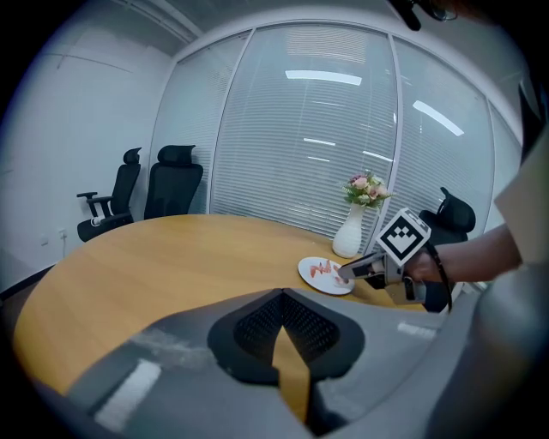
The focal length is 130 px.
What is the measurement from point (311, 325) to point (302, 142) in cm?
75.9

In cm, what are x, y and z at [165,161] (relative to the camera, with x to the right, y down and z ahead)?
(-84.7, -45.5, 76.2)

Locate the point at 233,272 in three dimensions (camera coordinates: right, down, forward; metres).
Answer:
(-0.097, 0.116, 0.273)

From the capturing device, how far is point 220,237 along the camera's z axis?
422 mm

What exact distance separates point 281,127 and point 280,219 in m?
0.538

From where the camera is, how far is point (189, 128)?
2.651ft

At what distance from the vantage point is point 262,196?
77.2 centimetres

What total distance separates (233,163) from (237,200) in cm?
24.3

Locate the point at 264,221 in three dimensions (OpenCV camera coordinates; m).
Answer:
(-0.067, 0.005, 0.718)

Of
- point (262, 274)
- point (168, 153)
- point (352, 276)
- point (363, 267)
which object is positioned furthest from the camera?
point (168, 153)

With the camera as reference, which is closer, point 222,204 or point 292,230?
point 292,230

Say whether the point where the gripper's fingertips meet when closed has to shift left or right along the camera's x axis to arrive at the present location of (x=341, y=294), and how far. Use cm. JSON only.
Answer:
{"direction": "right", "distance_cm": 14.2}

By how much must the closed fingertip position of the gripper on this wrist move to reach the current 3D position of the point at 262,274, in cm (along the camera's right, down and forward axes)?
(-4.2, 7.2, 17.6)

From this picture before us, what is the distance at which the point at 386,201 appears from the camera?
56.6 cm

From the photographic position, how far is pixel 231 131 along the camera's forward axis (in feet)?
2.381

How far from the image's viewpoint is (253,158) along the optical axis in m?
0.730

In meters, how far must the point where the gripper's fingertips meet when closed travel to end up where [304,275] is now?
0.207

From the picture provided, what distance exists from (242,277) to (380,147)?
0.841m

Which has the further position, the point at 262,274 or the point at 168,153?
the point at 168,153

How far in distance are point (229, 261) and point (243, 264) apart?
0.037m

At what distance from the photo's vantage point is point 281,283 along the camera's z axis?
270 millimetres

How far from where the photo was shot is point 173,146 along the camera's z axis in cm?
75.7

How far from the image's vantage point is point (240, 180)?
789mm

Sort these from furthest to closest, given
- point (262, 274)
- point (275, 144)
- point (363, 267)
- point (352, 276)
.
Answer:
point (275, 144) → point (262, 274) → point (352, 276) → point (363, 267)

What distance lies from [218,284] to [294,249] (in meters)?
0.278

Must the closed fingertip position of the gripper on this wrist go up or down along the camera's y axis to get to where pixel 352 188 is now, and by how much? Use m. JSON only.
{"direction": "up", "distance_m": 0.158}

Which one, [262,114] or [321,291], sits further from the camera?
[262,114]
